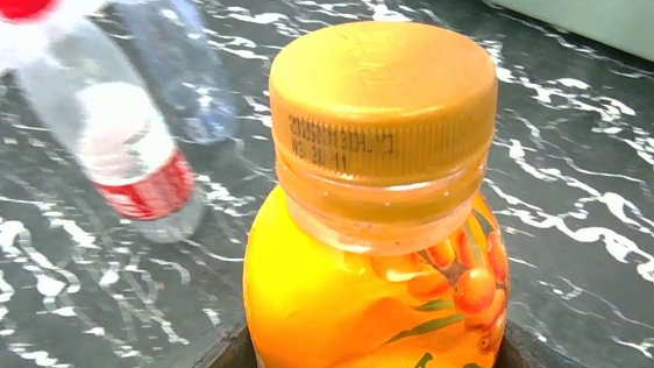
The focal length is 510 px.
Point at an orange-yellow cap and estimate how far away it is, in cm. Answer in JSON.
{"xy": [382, 85], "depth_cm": 7.9}
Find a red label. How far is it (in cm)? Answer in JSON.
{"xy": [146, 200], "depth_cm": 36.6}
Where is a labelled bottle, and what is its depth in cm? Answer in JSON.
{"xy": [378, 283], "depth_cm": 9.3}
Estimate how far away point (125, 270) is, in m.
0.418
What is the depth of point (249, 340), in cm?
12.4
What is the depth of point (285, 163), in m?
0.087
